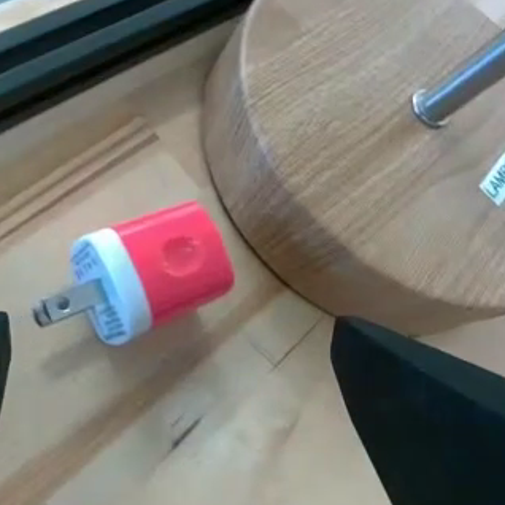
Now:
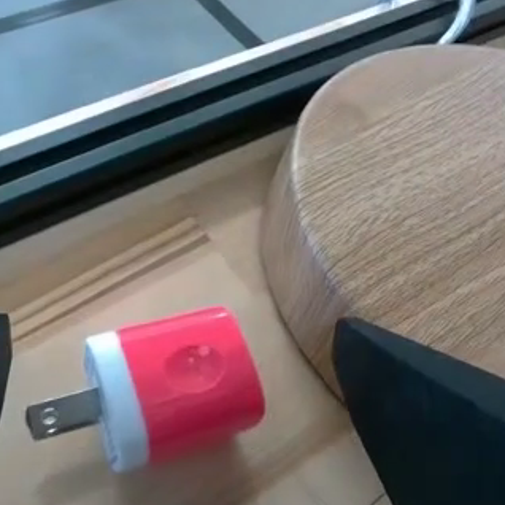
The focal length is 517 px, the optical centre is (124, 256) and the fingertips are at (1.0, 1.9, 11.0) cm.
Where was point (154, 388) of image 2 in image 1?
[153, 274]
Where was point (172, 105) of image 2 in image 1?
[119, 5]
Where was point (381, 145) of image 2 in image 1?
[310, 54]
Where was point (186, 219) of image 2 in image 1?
[135, 119]
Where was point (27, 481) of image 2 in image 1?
[35, 360]
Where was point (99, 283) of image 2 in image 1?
[66, 182]
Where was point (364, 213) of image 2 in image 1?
[300, 117]
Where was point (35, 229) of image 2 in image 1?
[2, 129]
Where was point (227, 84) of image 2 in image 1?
out of view
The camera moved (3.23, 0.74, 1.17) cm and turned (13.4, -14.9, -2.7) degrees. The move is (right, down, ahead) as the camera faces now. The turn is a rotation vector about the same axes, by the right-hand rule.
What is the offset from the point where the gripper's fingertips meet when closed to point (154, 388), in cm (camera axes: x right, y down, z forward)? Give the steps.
Match in image 1: (153, 274)
Lens distortion: small
With the camera's turn undone = (153, 274) rotated by (-13.4, 14.9, 2.7) degrees = (294, 408)
Disparity in x = 294 − 154 = 140 px
Pixels from centre = 294 − 124 = 170 px
Depth = (focal length × move right − pixels from centre × move ahead) / disparity = (517 × 3.23 − 170 × 1.17) / 140 = (1669.91 − 198.9) / 140 = 1471.01 / 140 = 10.5 cm
Right of the camera = (x − centre x) × depth / focal length = (154 − 124) × 10.5 / 517 = 0.6 cm
Down from the camera = (y − centre y) × depth / focal length = (388 − 256) × 10.5 / 517 = 2.7 cm
Offset = (right, down, depth) − fingertips = (0.6, 2.7, 10.5) − (1.0, 1.9, 11.0) = (-0.4, 0.8, -0.5) cm
Between the fingers? yes
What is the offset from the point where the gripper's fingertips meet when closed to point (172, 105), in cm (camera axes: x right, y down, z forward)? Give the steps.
Match in image 1: (119, 5)
Lens distortion: small
With the camera's turn undone = (119, 5) rotated by (-13.4, 14.9, 2.7) degrees = (260, 139)
Disparity in x = 260 − 172 = 88 px
Pixels from centre = 260 − 124 = 136 px
Depth = (focal length × move right − pixels from centre × move ahead) / disparity = (517 × 3.23 − 136 × 1.17) / 88 = (1669.91 − 159.12) / 88 = 1510.79 / 88 = 17.2 cm
Right of the camera = (x − centre x) × depth / focal length = (172 − 124) × 17.2 / 517 = 1.6 cm
Down from the camera = (y − centre y) × depth / focal length = (105 − 256) × 17.2 / 517 = -5.0 cm
Offset = (right, down, depth) − fingertips = (1.6, -5.0, 17.2) − (1.0, 1.9, 11.0) = (0.6, -6.9, 6.2) cm
Between the fingers? no
